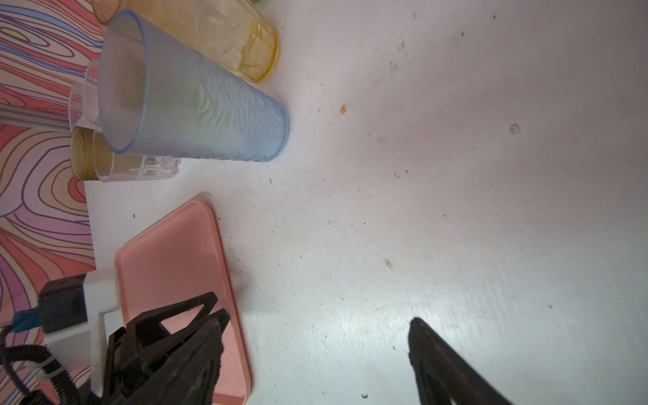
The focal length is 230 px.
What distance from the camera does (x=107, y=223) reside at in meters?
0.564

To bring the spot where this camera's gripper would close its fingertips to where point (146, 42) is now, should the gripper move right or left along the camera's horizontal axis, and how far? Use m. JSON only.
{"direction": "left", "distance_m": 0.089}

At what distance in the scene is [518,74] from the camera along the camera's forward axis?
14.6 centimetres

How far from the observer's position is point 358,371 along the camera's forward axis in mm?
212

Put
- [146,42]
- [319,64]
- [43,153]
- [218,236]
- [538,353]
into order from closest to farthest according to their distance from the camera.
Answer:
[146,42] → [538,353] → [319,64] → [218,236] → [43,153]

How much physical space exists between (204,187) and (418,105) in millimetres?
294

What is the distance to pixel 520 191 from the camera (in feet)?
0.482

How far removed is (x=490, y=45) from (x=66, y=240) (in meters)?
0.969

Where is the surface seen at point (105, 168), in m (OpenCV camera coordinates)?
(-0.300, -0.046, 0.332)

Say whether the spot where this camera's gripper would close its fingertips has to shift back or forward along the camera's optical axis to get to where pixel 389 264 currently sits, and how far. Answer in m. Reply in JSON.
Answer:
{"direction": "forward", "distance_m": 0.100}

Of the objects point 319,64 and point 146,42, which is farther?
point 319,64

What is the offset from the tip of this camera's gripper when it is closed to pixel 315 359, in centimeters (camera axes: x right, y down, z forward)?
(0.6, 10.5, 14.4)

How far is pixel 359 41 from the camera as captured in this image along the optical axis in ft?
0.660

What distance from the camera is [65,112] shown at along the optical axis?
67.9 cm

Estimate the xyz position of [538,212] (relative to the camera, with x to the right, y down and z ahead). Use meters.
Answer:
(0.144, 0.006, 0.143)

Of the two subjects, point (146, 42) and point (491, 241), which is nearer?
point (146, 42)

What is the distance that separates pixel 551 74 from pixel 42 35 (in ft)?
2.704

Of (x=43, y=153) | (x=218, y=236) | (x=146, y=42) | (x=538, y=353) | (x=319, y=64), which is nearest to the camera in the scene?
(x=146, y=42)

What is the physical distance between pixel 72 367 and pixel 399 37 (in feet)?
1.238

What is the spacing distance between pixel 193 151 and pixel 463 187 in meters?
0.202

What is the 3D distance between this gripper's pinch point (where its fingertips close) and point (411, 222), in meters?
0.126

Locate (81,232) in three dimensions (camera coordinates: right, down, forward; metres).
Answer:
(-0.677, 0.085, 0.670)

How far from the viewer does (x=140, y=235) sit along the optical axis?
0.451 metres

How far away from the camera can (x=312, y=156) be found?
23.1 centimetres

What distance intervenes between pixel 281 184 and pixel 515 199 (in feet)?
0.651

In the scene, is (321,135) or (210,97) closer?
(210,97)

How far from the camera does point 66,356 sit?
0.620 ft
